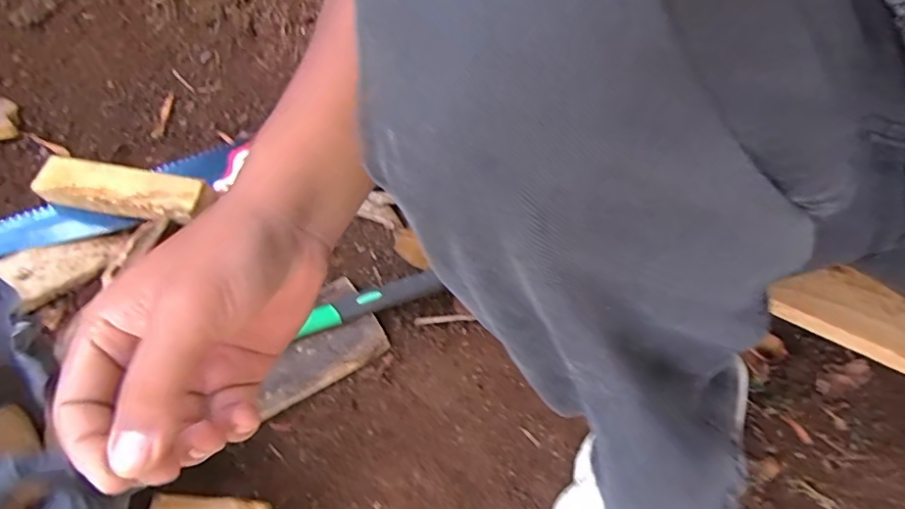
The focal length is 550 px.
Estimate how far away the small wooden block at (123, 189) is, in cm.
59.2
